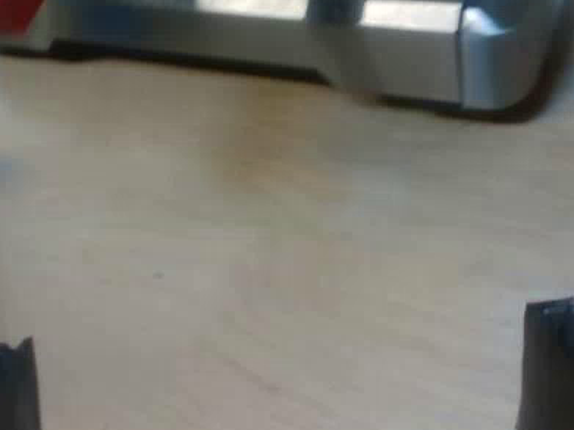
(1) Say the depth of the spot at pixel (18, 303). Give it in cm. Reply in plain English.
Solution: Looking through the camera, the spot at pixel (18, 303) is about 40.9 centimetres away.
(2) which one is more distant the spot at pixel (100, 74) or the tray at pixel (364, 8)
Reply in plain English.
Solution: Comparing the spot at pixel (100, 74) with the tray at pixel (364, 8), the object at greater depth is the spot at pixel (100, 74).
(3) Tell me whether the spot at pixel (156, 292) is closer to the camera than the spot at pixel (75, 119).
Solution: yes
(4) I want to know how far the spot at pixel (156, 292) is from the tray at pixel (364, 8). Give it in cm. Reply in plain English.
Solution: The direct distance between the spot at pixel (156, 292) and the tray at pixel (364, 8) works out to 14.8 centimetres.
(5) For this image, determine the depth of the spot at pixel (351, 190). Give it in cm. Reply in plain English.
Solution: The camera's distance to the spot at pixel (351, 190) comes out to 38.1 centimetres.
(6) The spot at pixel (388, 326) closer than 15 centimetres to the lens?
Solution: no
(7) does the camera sit more than 20 centimetres from the spot at pixel (445, 116)
Solution: yes
